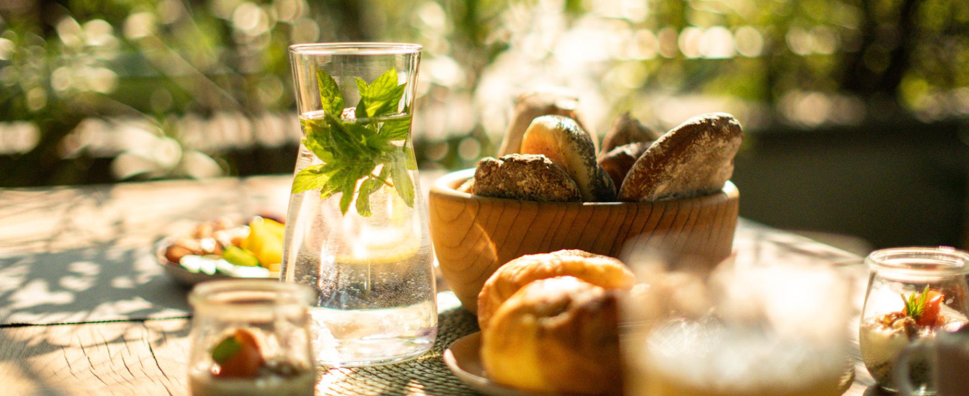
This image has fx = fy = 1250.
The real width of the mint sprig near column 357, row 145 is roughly 11.3 cm.
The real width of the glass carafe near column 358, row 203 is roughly 10.6 cm.
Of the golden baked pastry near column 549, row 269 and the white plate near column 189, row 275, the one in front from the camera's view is the golden baked pastry.
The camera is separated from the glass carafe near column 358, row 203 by 100.5 cm.
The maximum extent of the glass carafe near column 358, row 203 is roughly 25.9 cm.
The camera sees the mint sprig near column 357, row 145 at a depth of 99.1 cm.
